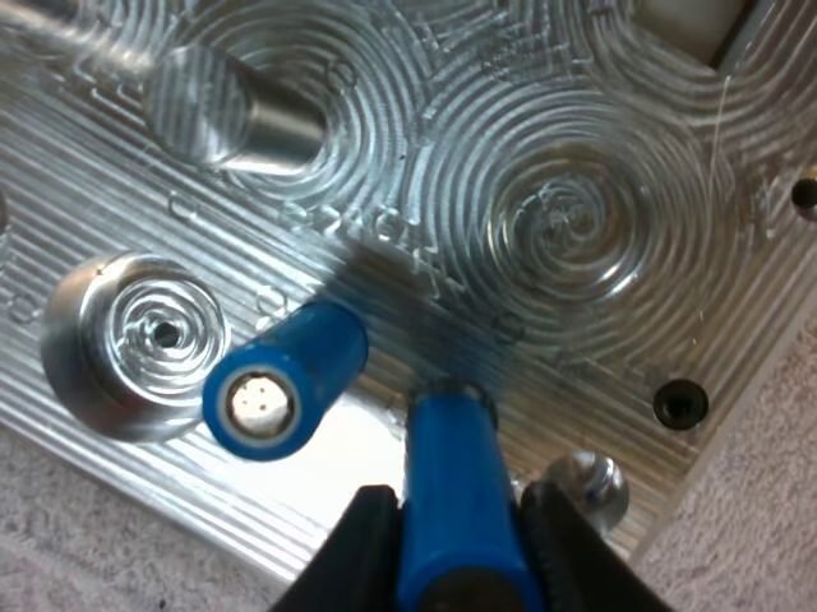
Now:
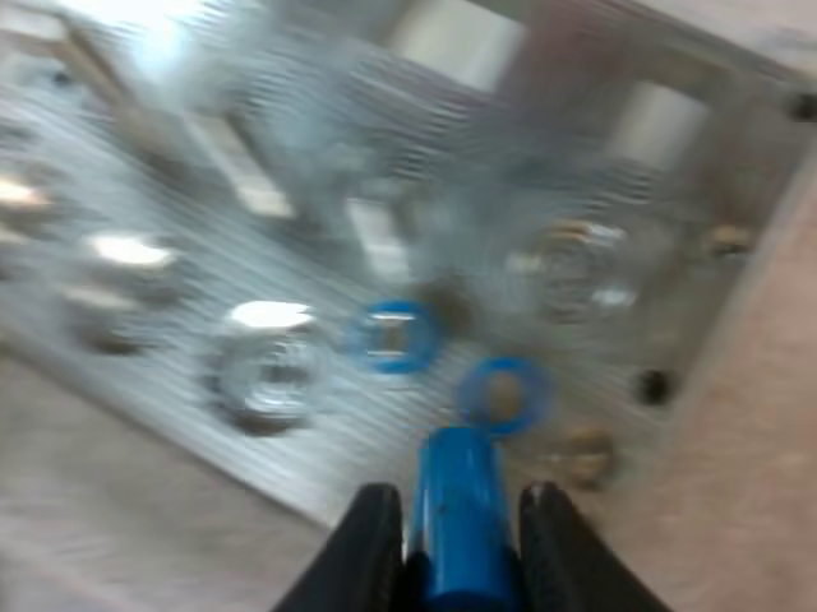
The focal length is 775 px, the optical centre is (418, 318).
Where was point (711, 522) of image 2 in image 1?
[727, 495]
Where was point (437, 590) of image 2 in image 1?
on the gripper
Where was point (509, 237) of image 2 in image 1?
[481, 167]
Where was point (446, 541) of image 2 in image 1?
on the gripper
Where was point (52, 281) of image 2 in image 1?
out of view
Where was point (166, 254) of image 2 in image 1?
out of view
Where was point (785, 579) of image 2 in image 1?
[807, 562]
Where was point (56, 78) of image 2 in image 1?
out of view
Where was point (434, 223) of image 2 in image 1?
[368, 141]
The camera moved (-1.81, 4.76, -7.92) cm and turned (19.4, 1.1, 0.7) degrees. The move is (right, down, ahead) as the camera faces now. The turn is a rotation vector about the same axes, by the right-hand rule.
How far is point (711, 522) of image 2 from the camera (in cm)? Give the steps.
Match in image 1: (727, 495)
Lens distortion: small
With the camera's turn undone = (727, 495) rotated by (-19.4, -1.1, -0.7) degrees = (759, 800)
Parallax in y = 800 - 522 = 278 px
Pixels from centre = 800 - 318 = 482 px
Depth = (focal length × move down - pixels from centre × move ahead) / parallax = (775 × 4.76 - 482 × (-7.92)) / 278 = (3689 - (-3817.44)) / 278 = 7506.44 / 278 = 27.0 cm
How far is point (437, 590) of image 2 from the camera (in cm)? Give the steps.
Match in image 1: it moves with the camera, so can't triangulate
Estimated depth ≈ 8.6 cm
